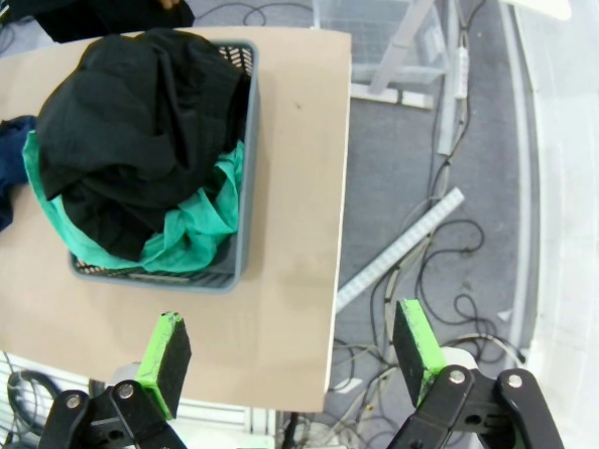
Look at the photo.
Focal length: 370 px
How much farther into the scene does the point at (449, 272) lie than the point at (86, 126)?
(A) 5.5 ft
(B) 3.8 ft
B
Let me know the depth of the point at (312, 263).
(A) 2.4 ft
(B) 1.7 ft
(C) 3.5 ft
B
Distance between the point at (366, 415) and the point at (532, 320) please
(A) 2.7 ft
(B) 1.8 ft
A
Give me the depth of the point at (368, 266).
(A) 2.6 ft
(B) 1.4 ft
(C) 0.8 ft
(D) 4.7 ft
D
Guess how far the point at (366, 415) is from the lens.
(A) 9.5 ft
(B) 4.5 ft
B
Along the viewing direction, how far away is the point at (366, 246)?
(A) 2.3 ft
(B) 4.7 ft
B
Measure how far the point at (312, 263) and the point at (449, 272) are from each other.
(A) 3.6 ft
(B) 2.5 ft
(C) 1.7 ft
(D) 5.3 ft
A
